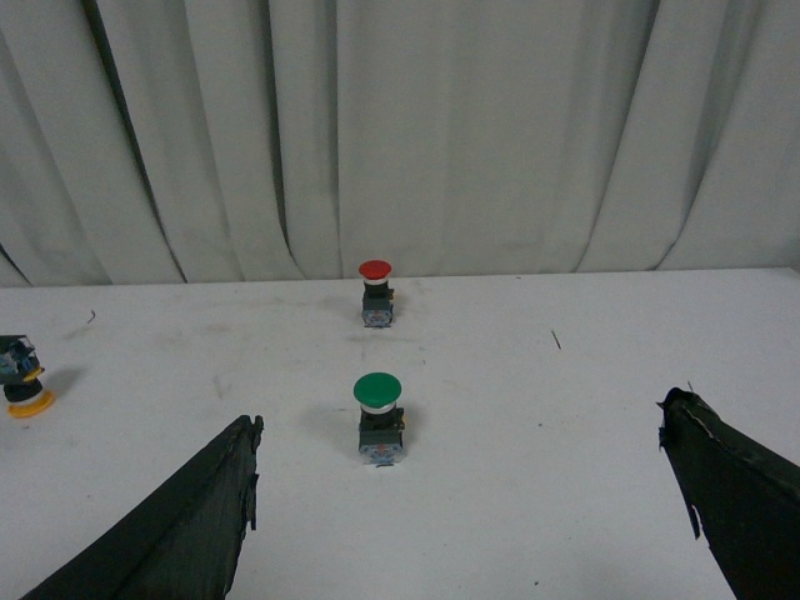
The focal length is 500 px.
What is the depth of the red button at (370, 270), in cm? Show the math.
Actual span ~ 3.6 cm
Opposite edges: (359, 270), (390, 270)
Span in pixels = 390 - 359 = 31 px
Distance from the camera = focal length * actual span / span in pixels = 500 * 3.6 / 31 = 58.1 cm
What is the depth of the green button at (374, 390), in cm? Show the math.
Actual span ~ 3.6 cm
Opposite edges: (354, 390), (400, 390)
Span in pixels = 400 - 354 = 46 px
Distance from the camera = focal length * actual span / span in pixels = 500 * 3.6 / 46 = 39.1 cm
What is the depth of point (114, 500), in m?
0.399
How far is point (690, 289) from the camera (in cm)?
67.0
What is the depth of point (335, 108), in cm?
57.1
